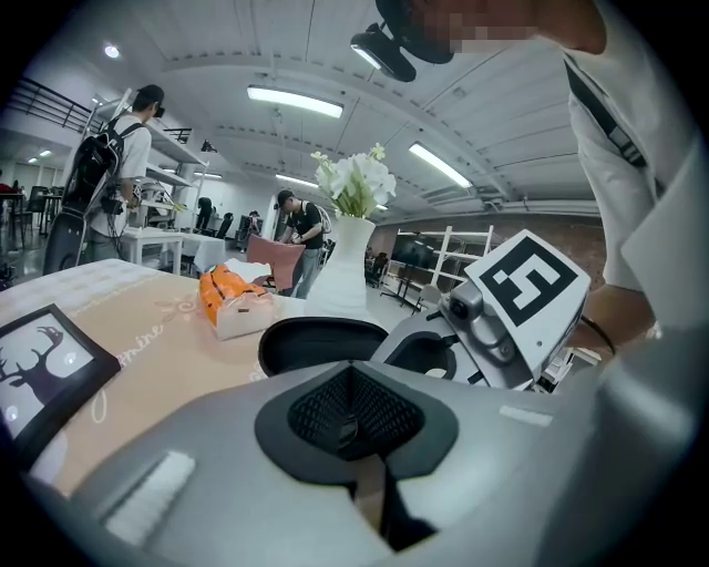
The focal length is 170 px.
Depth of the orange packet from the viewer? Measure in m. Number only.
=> 0.20
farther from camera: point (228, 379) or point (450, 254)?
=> point (450, 254)
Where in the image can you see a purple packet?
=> No purple packet in this image
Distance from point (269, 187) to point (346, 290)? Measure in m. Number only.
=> 6.34
